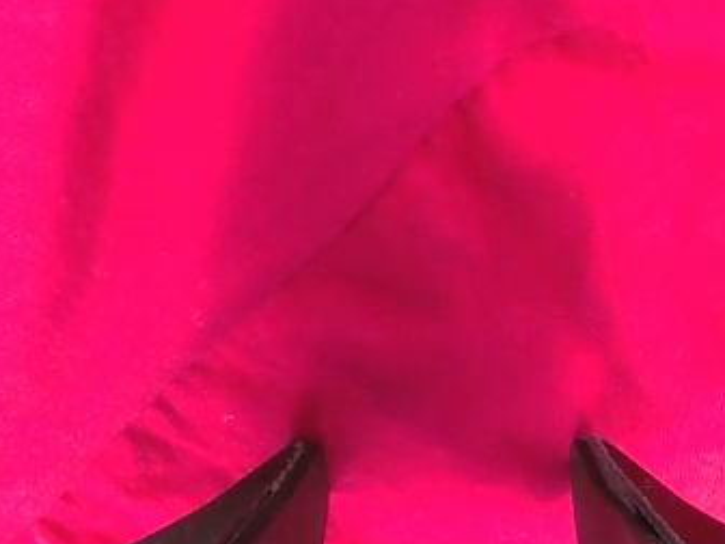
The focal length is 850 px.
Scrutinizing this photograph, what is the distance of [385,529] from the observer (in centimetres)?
14.8

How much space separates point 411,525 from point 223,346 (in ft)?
0.150

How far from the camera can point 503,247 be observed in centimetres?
12.9

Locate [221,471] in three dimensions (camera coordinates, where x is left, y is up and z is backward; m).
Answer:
(0.024, -0.034, -0.145)

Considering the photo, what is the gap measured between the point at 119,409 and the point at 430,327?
5.3 cm

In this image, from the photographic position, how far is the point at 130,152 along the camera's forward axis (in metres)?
0.126

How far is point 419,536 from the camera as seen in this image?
147mm

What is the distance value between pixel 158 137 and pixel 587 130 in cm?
6.1

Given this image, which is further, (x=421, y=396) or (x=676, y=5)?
(x=421, y=396)

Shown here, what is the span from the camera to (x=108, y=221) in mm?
129

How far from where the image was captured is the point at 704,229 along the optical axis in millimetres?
126

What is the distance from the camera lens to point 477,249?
0.130 m

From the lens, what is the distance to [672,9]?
11.6cm

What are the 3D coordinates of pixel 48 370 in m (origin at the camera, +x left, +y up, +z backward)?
(0.049, -0.016, -0.137)

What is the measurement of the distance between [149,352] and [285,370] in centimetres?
2.1

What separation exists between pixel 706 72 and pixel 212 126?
0.070 metres

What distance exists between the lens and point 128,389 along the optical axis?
0.458 ft

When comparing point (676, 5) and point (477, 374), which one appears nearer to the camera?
point (676, 5)

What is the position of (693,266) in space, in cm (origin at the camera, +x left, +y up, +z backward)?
(-5.1, 0.1, -12.8)

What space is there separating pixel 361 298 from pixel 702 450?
0.210 feet
